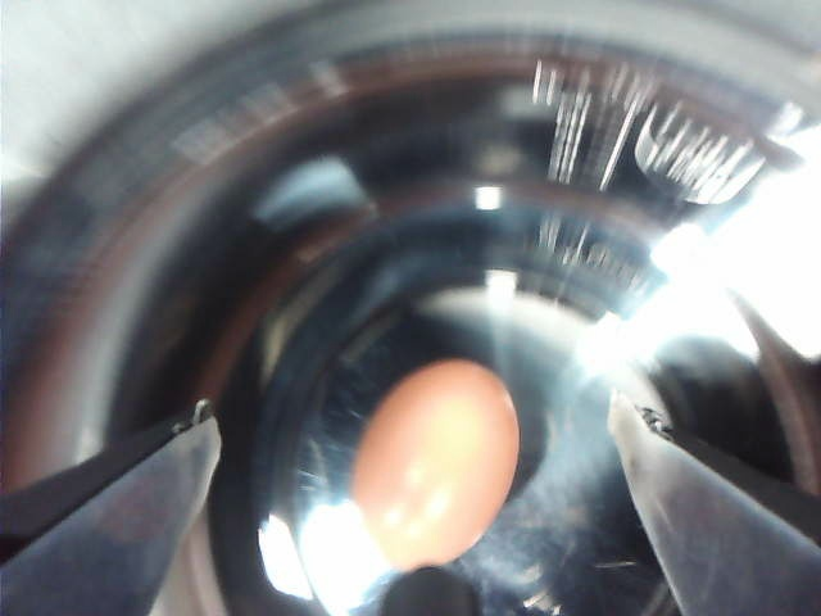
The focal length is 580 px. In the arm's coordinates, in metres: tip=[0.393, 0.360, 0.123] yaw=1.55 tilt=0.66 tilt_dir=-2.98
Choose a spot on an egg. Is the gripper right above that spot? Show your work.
Egg: pixel (436, 462)
Where the gripper would land: (429, 423)
Offset right in the picture ~ 0.002 m
Offset up in the picture ~ -0.009 m
Picture right, in the arm's axes = (cos(yaw), sin(yaw)) = (cos(1.55), sin(1.55)) = (0.021, 1.000)
Picture up, in the arm's axes = (-sin(yaw), cos(yaw)) = (-1.000, 0.021)
Move = offset right * picture right + offset up * picture up = 0.002 * (0.021, 1.000) + (-0.009) * (-1.000, 0.021) = (0.009, 0.002) m
New position = tip + move = (0.393, 0.360) + (0.009, 0.002) = (0.402, 0.362) m
Distance to move = sqrt(0.009**2 + 0.002**2) = 0.009 m
Lined up (within 0.02 m)? 0.009 < 0.02, so yes
